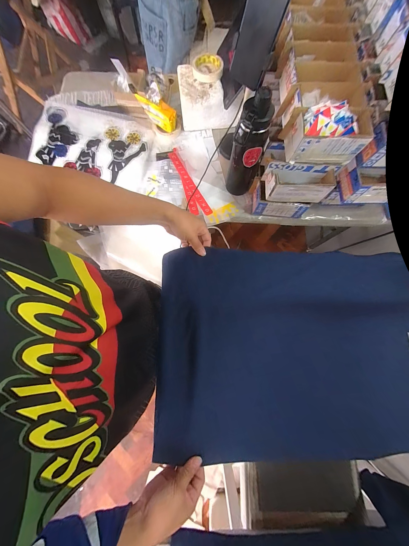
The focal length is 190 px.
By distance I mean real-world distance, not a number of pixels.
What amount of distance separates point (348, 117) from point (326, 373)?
578mm

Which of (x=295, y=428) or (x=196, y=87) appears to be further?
(x=196, y=87)

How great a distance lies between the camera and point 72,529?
272 mm

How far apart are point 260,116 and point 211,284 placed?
36.9cm

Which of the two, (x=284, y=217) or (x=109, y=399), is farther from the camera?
(x=284, y=217)

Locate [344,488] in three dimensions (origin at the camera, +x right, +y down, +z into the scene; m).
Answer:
(0.330, 0.507, 0.445)

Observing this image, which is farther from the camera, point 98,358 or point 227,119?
point 227,119

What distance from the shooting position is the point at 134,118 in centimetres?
71.1

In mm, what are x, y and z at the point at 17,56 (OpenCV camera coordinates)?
(-1634, -1892, 1649)

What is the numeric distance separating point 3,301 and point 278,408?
49.5 centimetres

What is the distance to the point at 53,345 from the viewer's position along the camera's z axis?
0.177 metres

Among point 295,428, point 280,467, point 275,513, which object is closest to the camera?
point 295,428

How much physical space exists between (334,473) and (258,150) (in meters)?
0.817

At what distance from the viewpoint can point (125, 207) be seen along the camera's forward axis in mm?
362

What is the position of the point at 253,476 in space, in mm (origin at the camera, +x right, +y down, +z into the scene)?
(114, 474, 440)

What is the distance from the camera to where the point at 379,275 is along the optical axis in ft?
1.432

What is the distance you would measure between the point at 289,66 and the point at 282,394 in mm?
798

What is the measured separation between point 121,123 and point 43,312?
79.5cm

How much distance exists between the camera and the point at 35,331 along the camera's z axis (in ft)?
0.526

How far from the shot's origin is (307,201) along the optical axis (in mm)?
536

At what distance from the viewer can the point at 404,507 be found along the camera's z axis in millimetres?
403

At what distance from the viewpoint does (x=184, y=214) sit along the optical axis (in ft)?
1.323

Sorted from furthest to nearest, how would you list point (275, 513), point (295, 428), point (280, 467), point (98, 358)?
point (280, 467), point (275, 513), point (295, 428), point (98, 358)
